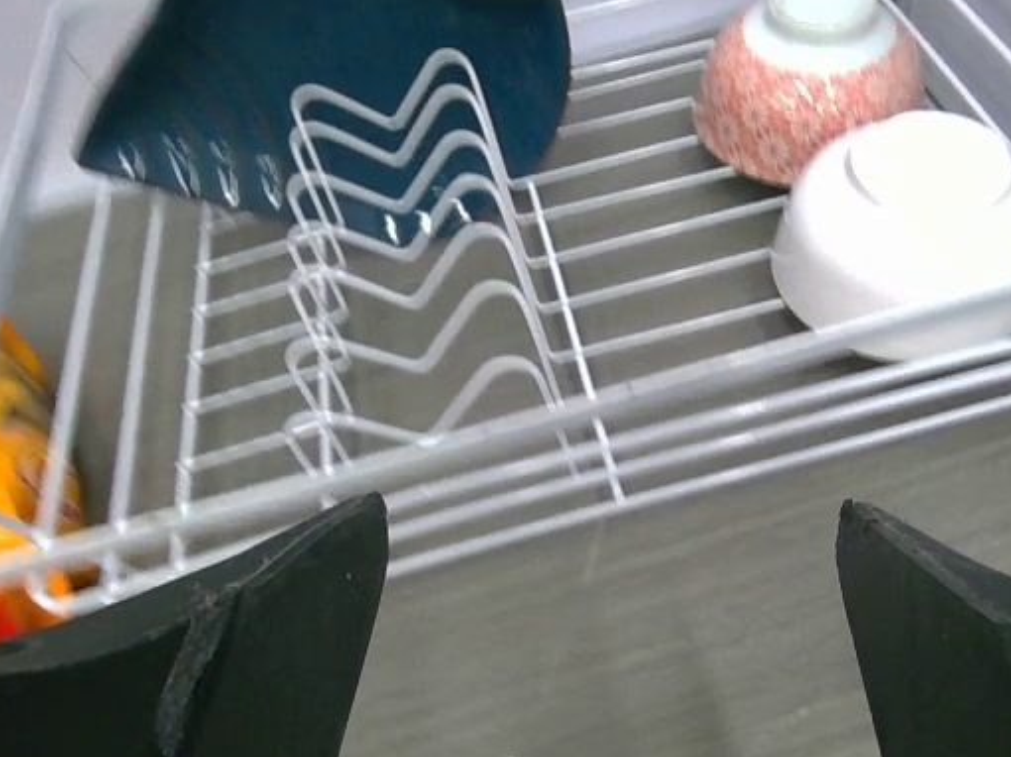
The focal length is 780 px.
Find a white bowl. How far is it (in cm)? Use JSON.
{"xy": [908, 230], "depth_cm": 27.6}
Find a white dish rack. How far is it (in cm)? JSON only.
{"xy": [615, 399], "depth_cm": 20.0}
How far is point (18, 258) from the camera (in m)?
0.44
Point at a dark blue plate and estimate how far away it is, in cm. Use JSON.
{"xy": [322, 72], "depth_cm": 33.4}
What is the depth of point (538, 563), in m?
0.30
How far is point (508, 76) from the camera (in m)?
0.35
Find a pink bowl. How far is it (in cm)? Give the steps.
Location: (807, 72)
Opposite edges: (698, 136), (895, 17)
Size in the image = √((895 - 698)² + (136 - 17)²) = 230 px
Actual size ≈ 10.1 cm
Depth = focal length · actual size / size in the image = 780 · 10.1 / 230 = 34.3 cm
